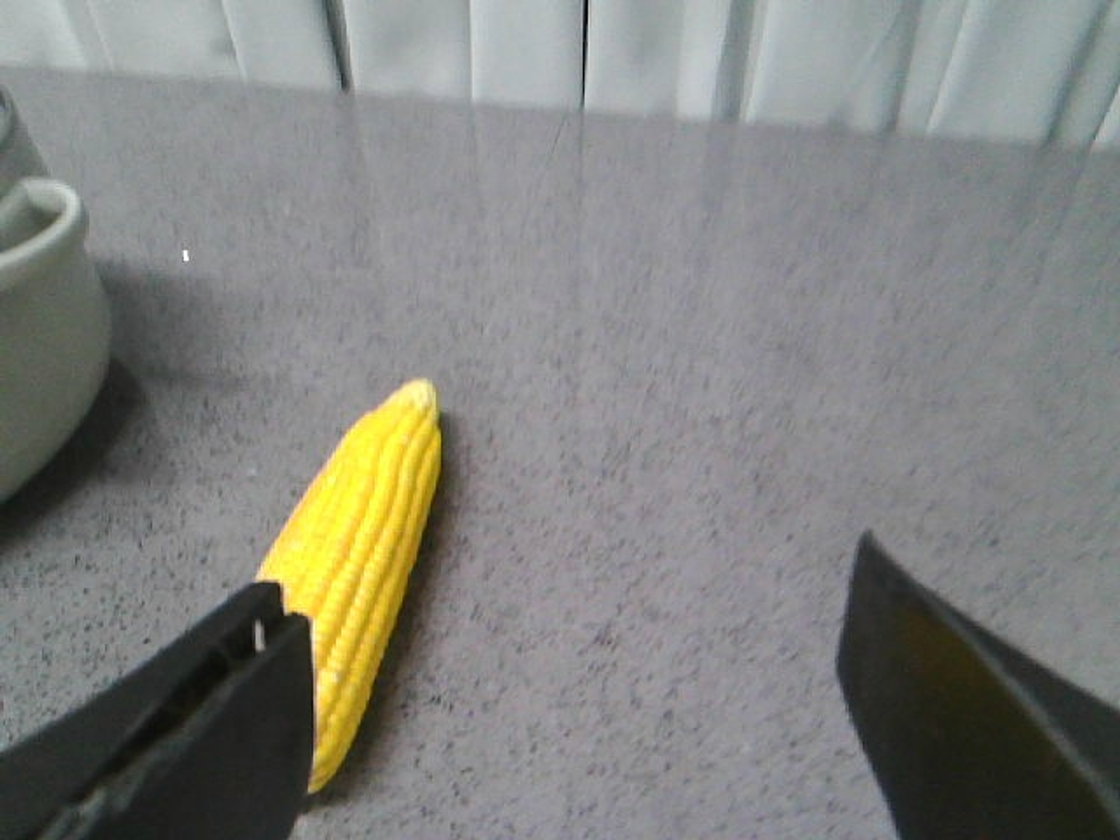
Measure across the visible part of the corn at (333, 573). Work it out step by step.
True size ≈ 4.8 cm
Edge pixels: (270, 552), (401, 597)
Size in pixels = √((401 - 270)² + (597 - 552)²) = 139 px
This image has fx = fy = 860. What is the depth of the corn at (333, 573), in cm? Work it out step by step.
Depth = focal length × true size / size in pixels = 860 × 4.8 / 139 = 29.7 cm
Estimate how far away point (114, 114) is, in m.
0.670
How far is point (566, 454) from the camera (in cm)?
39.6
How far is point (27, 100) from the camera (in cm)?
68.7
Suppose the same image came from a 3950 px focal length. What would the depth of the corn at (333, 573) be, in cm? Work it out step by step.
Depth = focal length × true size / size in pixels = 3950 × 4.8 / 139 = 136.4 cm
